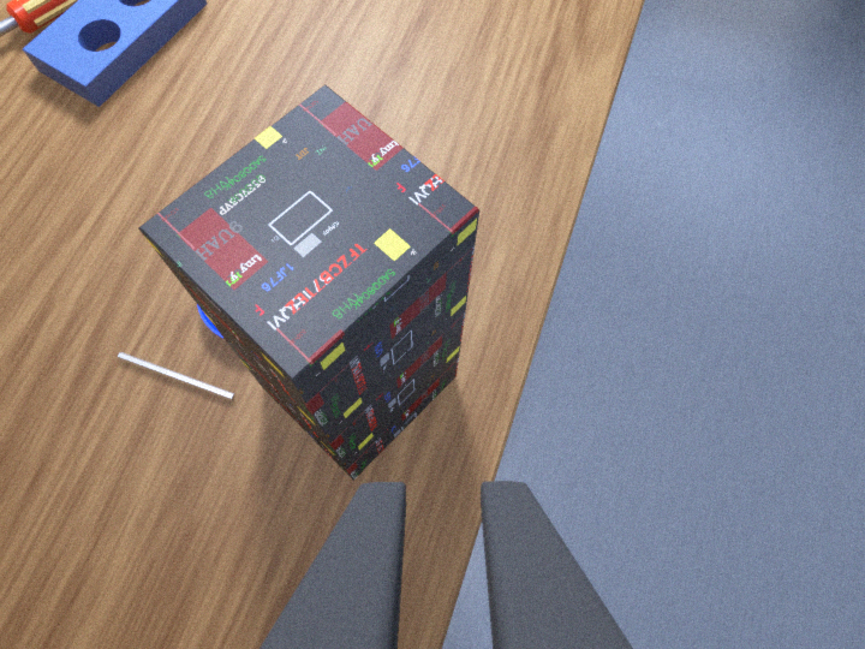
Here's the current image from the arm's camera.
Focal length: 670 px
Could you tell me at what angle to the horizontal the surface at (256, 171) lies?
0°

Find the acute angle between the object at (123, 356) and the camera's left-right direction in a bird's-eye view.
20°

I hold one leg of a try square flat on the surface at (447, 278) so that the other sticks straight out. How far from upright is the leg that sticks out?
90°

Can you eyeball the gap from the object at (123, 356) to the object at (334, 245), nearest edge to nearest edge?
17 mm

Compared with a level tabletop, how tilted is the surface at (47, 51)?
0°

